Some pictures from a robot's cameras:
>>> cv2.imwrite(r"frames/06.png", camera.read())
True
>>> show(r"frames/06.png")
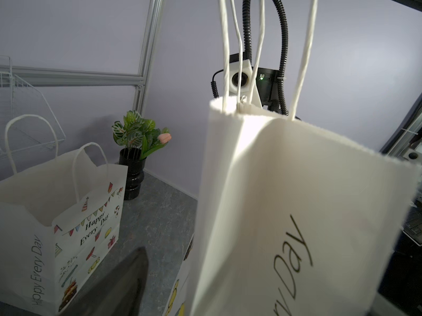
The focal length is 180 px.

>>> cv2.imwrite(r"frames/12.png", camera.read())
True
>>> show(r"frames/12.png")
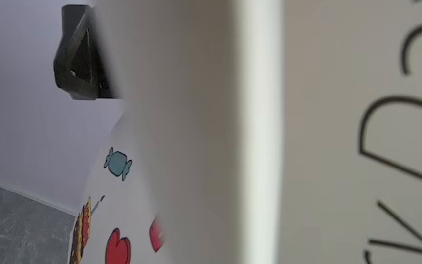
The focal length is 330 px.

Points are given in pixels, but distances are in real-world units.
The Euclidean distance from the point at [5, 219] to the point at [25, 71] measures 30 cm.
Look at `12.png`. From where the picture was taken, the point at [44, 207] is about 74 cm away.
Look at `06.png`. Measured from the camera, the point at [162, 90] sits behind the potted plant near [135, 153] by 11 cm.
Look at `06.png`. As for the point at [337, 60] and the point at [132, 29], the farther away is the point at [132, 29].
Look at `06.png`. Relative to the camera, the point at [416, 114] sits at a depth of 54 cm.
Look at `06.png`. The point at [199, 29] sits 69 cm from the camera.
